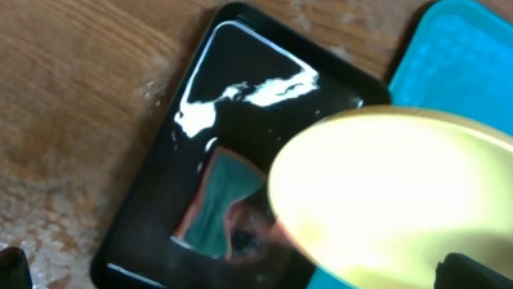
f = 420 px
**How far ahead, along the approach direction, is the pale yellow plate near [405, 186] from the gripper fingers?**
About 13.8 centimetres.

**How far do I need to slide sideways to line up with the black tray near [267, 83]?**
3.2 centimetres right.

**remaining end effector advance to the black tray?**
About 30.4 centimetres.

**Please say whether the pale yellow plate lies to the right of the robot's hand. Answer yes or no.**
Yes.

